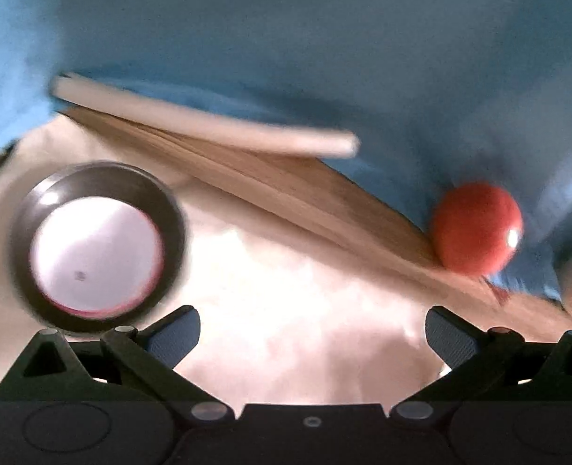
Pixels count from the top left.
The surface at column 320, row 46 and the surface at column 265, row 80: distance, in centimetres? 5.1 centimetres
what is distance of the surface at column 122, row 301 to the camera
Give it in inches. 8.3 inches
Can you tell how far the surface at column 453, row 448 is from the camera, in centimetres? 4.6 centimetres
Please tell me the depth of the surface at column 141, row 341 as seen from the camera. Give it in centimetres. 9.9 centimetres
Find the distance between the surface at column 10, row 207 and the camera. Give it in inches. 8.7 inches
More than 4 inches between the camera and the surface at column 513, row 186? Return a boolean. true
